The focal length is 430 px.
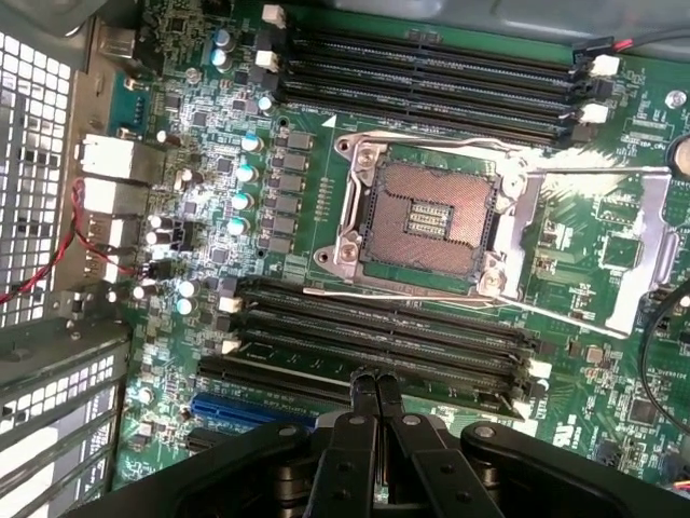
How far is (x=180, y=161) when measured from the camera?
0.713 feet

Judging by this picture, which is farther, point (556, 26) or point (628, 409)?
point (628, 409)

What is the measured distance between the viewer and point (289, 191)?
0.691 ft

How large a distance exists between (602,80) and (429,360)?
0.480ft

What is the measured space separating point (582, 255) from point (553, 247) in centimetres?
1.4

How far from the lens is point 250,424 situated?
216 mm

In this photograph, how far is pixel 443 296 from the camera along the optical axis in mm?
206

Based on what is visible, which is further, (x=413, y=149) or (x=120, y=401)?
(x=120, y=401)

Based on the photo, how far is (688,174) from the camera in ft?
0.62

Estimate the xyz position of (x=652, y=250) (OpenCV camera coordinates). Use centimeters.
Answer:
(10.4, -0.4, 14.2)

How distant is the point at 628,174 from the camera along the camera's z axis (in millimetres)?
196

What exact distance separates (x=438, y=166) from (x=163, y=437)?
204mm

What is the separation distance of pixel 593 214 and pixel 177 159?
207 mm

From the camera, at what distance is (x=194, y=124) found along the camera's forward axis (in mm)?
215

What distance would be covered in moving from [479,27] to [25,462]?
27.1 cm

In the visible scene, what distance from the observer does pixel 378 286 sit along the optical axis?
0.21 m

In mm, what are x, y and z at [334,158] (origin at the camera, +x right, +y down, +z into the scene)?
(-5, -52, 209)

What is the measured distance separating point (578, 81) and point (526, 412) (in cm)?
15.0

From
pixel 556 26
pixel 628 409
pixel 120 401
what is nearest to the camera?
pixel 556 26

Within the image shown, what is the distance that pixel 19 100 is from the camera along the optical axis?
15.8cm

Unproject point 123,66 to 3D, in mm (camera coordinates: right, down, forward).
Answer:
(-107, -95, 203)

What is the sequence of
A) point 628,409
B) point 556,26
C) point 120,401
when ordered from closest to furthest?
point 556,26 < point 628,409 < point 120,401
